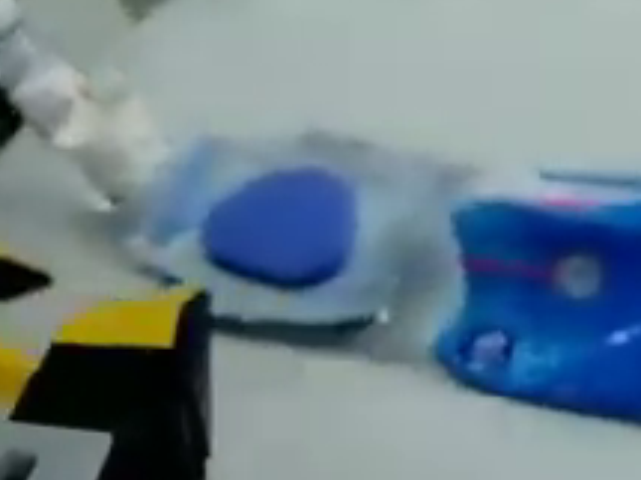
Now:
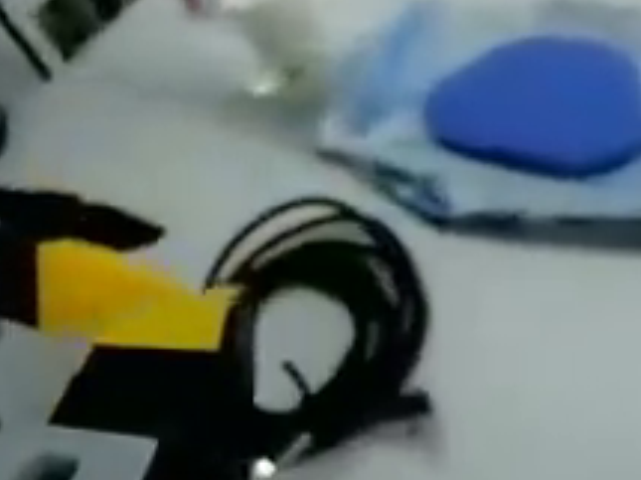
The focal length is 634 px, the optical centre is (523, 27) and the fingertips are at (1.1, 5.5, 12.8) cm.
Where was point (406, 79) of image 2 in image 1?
[196, 202]
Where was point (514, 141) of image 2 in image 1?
[251, 257]
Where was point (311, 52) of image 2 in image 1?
[125, 181]
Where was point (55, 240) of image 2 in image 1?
out of view
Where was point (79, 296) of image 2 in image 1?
out of view
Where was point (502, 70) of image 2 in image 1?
[255, 197]
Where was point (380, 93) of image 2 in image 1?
[176, 214]
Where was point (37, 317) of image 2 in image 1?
out of view
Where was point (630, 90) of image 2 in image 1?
[342, 215]
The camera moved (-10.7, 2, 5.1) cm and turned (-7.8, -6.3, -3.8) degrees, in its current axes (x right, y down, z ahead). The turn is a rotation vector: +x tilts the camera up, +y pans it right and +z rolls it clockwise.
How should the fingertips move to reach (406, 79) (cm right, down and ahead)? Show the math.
Match in image 1: (196, 202)
Lens distortion: too large to triangulate
Depth ≈ 32.4 cm
Right of the camera = (x - centre x) * depth / focal length = (406 - 523) * 32.4 / 634 = -6.0 cm
Down from the camera = (y - centre y) * depth / focal length = (79 - 27) * 32.4 / 634 = 2.7 cm
From the fingertips = (right, down, depth) - fingertips = (-6.0, 2.7, 32.4) - (1.1, 5.5, 12.8) = (-7.1, -2.8, 19.6) cm
Would closing now pinch that exact spot? no
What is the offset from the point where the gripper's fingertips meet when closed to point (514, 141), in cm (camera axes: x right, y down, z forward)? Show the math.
Match in image 1: (251, 257)
Lens distortion: too large to triangulate
Depth ≈ 26.2 cm
Right of the camera = (x - centre x) * depth / focal length = (514 - 523) * 26.2 / 634 = -0.4 cm
Down from the camera = (y - centre y) * depth / focal length = (141 - 27) * 26.2 / 634 = 4.7 cm
From the fingertips = (right, down, depth) - fingertips = (-0.4, 4.7, 26.2) - (1.1, 5.5, 12.8) = (-1.5, -0.8, 13.4) cm
Would closing now pinch that exact spot? no
